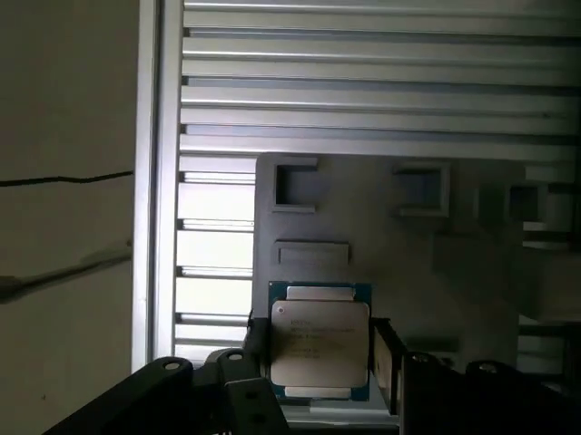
- the cpu seen at (320, 338) depth (inches): 6.1
- extra camera distance the spot at (212, 283) compared to the spot at (523, 275) (inches): 5.6
- the spot at (20, 104) range from camera (inches): 44.7
- spatial distance the spot at (523, 275) to the cpu seen at (320, 338) (inches): 3.7
- lens-to-spot at (352, 410) distance (inches): 11.8
- distance camera to the spot at (496, 182) (inches): 10.2
